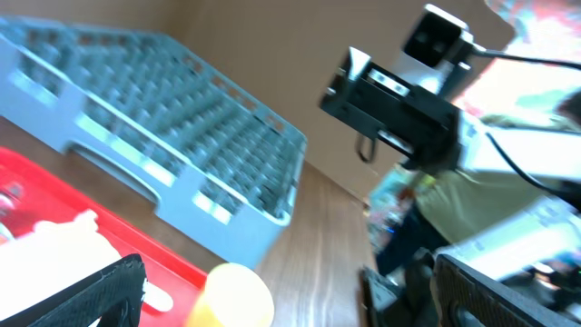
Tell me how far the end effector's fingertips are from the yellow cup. 22.4cm.
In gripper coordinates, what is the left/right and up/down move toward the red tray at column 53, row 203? Left: 28.0cm; down: 12.0cm.
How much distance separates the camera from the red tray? 34.4cm.
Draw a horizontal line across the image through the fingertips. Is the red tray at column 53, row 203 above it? Yes.
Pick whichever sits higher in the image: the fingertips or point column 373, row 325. The fingertips.
